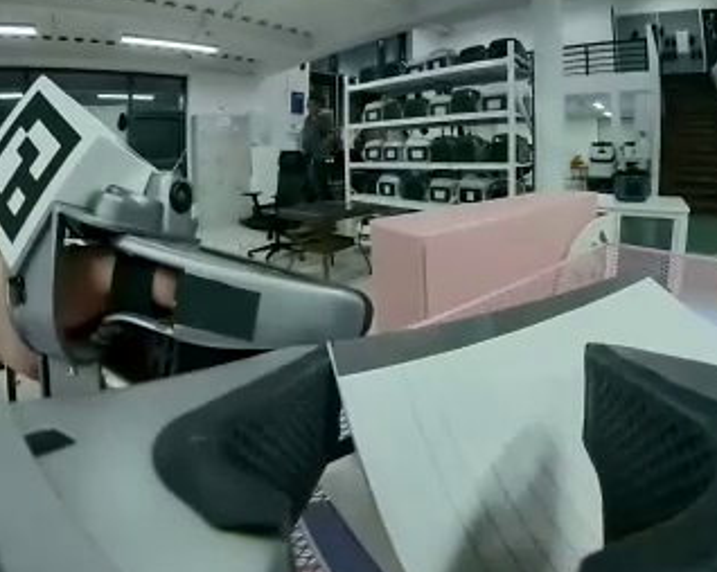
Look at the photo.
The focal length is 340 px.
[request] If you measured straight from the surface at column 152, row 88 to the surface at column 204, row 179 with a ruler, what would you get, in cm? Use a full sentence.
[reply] The distance separating the surface at column 152, row 88 and the surface at column 204, row 179 is roughly 172.8cm.
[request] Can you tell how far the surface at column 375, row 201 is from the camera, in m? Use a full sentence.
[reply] The distance from the camera to the surface at column 375, row 201 is 3.821m.
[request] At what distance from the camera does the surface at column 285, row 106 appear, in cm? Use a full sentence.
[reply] The distance from the camera to the surface at column 285, row 106 is 572.4cm.
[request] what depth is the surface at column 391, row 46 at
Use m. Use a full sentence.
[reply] Along the camera's viewing axis, the surface at column 391, row 46 is 5.149m out.
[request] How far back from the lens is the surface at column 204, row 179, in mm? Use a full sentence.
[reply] Relative to the camera, the surface at column 204, row 179 sits at a depth of 5383mm.
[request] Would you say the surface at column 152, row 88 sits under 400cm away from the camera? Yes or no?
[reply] No
